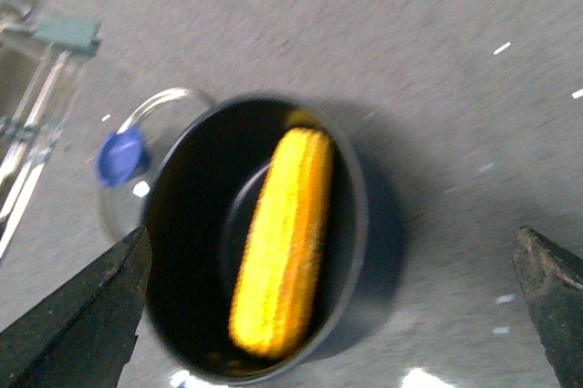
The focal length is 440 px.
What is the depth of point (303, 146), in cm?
30.3
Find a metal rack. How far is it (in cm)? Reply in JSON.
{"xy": [10, 122], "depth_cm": 69.6}
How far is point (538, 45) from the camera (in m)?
0.290
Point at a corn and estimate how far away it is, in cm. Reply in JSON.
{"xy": [280, 244], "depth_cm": 28.4}
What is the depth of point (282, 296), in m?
0.277
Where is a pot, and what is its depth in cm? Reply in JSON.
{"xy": [356, 189], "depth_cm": 22.7}
